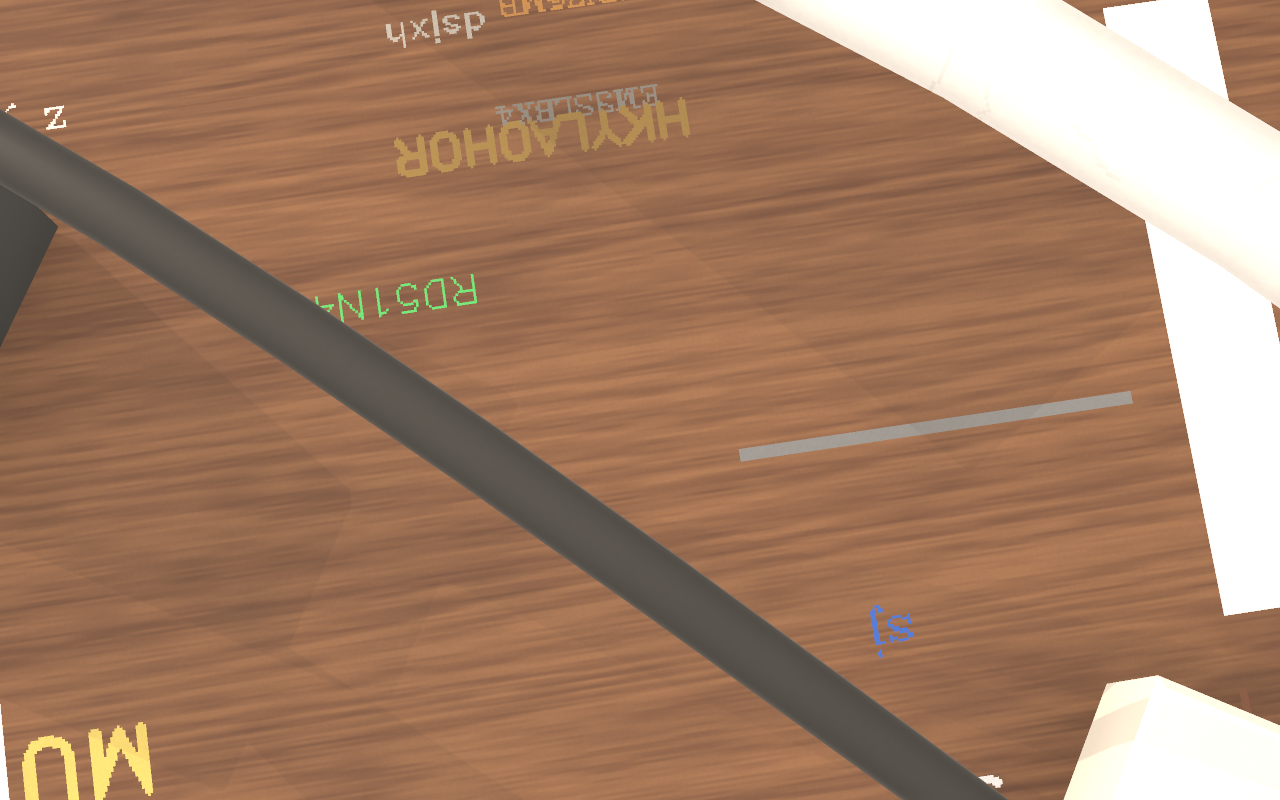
Query: Of the point at (1023, 22) and the point at (187, 534), which has the smaller depth?
Result: the point at (1023, 22)
Query: The point at (1073, 791) — depth?
Result: around 464 mm
Query: How far into the scene is the point at (1165, 747), counting from the camera?
Result: around 424 mm
Query: From where this photo was taken, how far away is the point at (1022, 274)?
Result: around 494 mm
